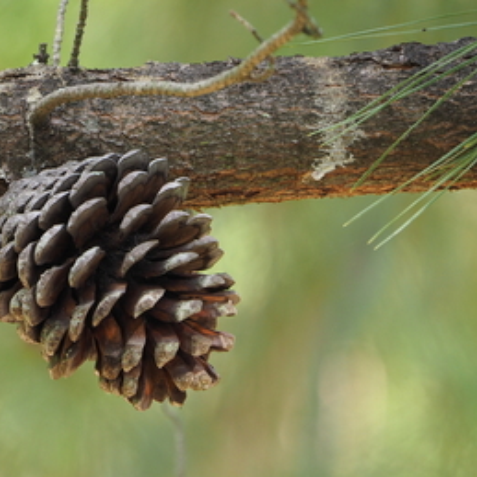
**how wide would u say the hanging pine cone at (111, 275) is
(in millimeters) Just the number.**
71

**Please report the distance between the lens and the hanging pine cone at (111, 275). (in millimeters) Just the number.**
343

